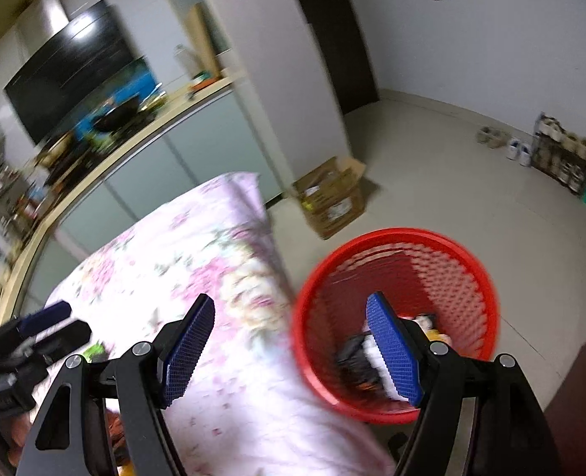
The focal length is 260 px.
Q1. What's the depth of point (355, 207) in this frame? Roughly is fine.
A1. Its depth is about 118 centimeters.

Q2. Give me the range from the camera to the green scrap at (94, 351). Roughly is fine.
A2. Roughly 28 centimeters.

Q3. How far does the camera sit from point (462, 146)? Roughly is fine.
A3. Looks like 128 centimeters.

